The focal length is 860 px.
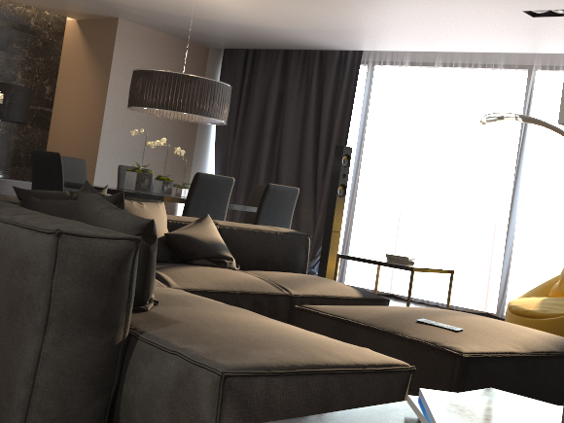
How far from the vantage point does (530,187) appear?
8002 mm

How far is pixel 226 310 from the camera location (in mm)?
3138

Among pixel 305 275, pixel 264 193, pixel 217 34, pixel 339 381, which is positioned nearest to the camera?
pixel 339 381

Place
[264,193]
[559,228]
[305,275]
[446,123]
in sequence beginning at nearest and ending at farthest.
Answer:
[305,275]
[264,193]
[559,228]
[446,123]

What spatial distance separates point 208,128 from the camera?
33.8 ft

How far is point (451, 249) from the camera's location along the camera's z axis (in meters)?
8.43

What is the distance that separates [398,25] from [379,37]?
63cm

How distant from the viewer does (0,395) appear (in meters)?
2.61

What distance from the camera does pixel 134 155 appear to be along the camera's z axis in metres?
9.51

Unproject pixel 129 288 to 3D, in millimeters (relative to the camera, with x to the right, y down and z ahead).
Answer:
(-453, 230, 2665)

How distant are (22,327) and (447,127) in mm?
6566

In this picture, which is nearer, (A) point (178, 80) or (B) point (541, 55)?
(A) point (178, 80)

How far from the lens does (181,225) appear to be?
489 centimetres

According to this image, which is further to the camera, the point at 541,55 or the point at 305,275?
the point at 541,55

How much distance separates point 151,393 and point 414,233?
21.3 ft

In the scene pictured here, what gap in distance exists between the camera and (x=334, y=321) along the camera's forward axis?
12.2 feet

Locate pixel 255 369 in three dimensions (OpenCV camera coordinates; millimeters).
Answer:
(-70, 429, 2377)

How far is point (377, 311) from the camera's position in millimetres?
3765

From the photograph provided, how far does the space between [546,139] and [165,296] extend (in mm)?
5526

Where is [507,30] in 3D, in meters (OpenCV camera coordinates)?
(1.86, -1.50, 6.87)

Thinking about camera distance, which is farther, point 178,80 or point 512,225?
point 512,225

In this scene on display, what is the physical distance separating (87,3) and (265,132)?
2.34 m

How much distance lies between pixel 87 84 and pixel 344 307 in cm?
627
